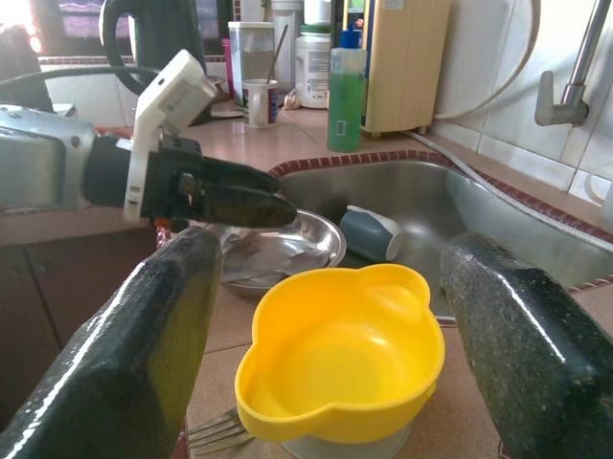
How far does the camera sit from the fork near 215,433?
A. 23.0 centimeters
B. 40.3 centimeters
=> A
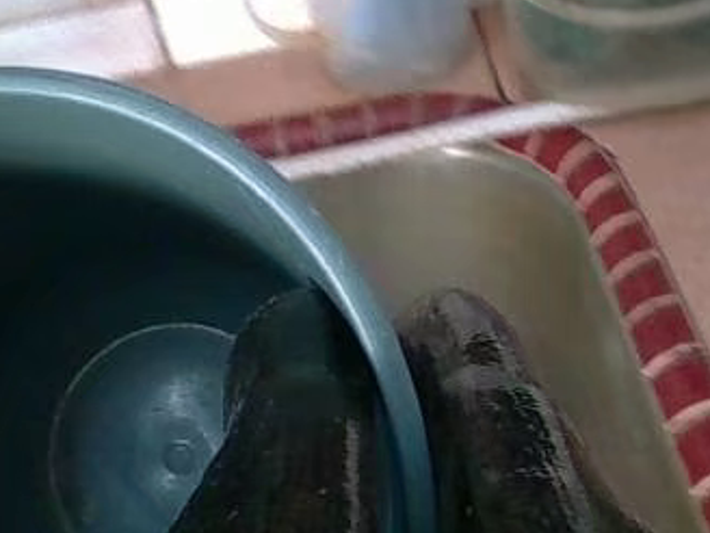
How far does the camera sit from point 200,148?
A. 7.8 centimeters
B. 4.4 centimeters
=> A
